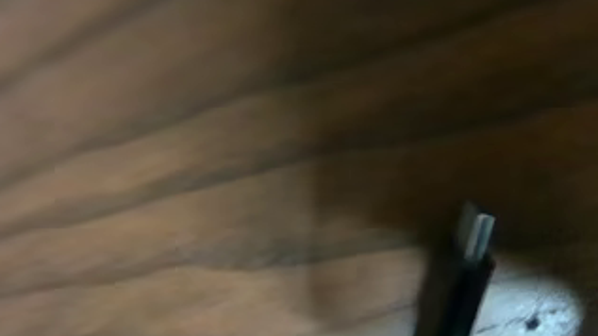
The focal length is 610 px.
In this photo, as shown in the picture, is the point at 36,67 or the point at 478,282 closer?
the point at 478,282

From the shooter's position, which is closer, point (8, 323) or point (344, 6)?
point (344, 6)

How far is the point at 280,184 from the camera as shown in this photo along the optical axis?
10.4cm

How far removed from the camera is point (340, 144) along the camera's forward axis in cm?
9.6

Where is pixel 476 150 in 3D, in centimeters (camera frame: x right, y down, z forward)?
(2.6, -0.3, 8.6)

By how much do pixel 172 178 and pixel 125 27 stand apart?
2.6cm

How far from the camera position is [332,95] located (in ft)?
0.306

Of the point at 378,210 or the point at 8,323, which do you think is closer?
the point at 378,210

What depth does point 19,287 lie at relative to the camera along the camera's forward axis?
0.471 feet

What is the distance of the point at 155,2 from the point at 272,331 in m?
0.061

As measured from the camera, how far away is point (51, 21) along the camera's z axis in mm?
111

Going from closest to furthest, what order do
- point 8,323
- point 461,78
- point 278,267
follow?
point 461,78 → point 278,267 → point 8,323

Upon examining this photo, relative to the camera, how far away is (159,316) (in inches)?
5.05

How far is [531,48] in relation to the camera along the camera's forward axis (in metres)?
0.078

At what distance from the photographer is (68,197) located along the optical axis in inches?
4.96

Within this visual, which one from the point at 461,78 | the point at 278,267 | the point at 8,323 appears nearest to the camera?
the point at 461,78

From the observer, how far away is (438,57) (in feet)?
0.275

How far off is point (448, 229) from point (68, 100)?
70mm

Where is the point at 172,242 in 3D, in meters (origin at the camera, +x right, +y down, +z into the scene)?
(-0.023, 0.014, 0.119)

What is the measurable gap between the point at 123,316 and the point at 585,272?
0.093 metres

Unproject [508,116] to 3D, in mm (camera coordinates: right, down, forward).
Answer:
(29, -7, 82)

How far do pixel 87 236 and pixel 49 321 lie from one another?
29 millimetres
